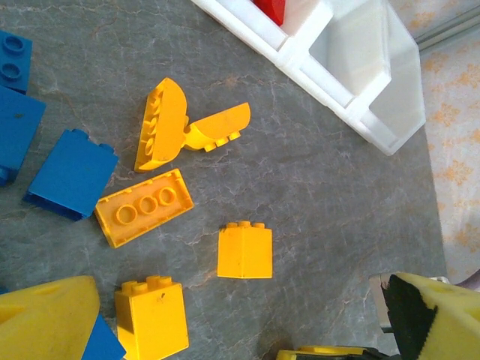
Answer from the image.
1. Which ways, and how much each, should the gripper shift so its fingertips land on the blue block located at (67,187)?
a: 9.0 cm to the left, then 0.2 cm up, then 6.6 cm forward
b: 9.0 cm to the right, then 0.2 cm up, then 6.6 cm forward
a
2. Which ways, and how much each, should the gripper shift so its fingertips land on the blue brick located at (16,52)?
a: 12.1 cm to the left, then 6.6 cm down, then 10.1 cm forward
b: 12.1 cm to the right, then 6.6 cm down, then 10.1 cm forward
c: 12.1 cm to the left, then 6.6 cm up, then 10.1 cm forward
d: 12.1 cm to the right, then 6.6 cm up, then 10.1 cm forward
c
3. Which ways, and how much each, should the gripper shift so its fingertips land on the yellow brick located at (148,307)?
a: 5.2 cm to the right, then 6.7 cm up, then 5.0 cm forward
b: 5.2 cm to the left, then 6.7 cm down, then 5.0 cm forward
c: 5.2 cm to the right, then 6.7 cm down, then 5.0 cm forward
d: 5.2 cm to the left, then 6.7 cm up, then 5.0 cm forward
b
4. How far do I need to slide sideways to line up with the glossy yellow cube located at (245,244)? In cm, please.
0.4 cm to the right
5. In the direction the gripper is pointing, how far off is the glossy yellow cube located at (245,244)?
a: 21.2 cm
b: 11.1 cm
b
